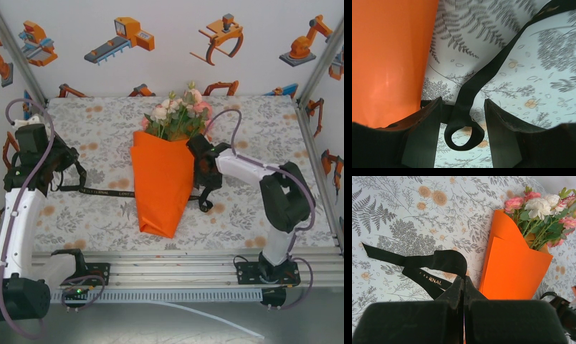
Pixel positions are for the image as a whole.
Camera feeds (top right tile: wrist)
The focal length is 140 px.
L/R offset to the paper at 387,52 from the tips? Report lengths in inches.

The sideways correction needed to align the end effector with the paper at 387,52 is 3.1 inches to the left.

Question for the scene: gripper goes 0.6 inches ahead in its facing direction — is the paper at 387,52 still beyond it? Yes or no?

yes

